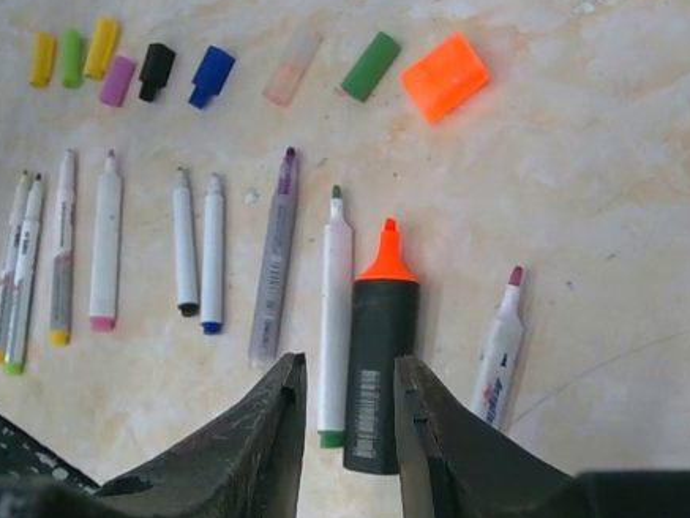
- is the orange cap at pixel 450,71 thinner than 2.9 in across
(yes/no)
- yes
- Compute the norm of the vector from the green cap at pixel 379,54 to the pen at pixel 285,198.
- 7.7 cm
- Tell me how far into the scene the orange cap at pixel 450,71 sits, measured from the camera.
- 24.9 cm
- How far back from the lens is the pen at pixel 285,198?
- 28.6 cm
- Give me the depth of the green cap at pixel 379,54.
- 27.6 cm
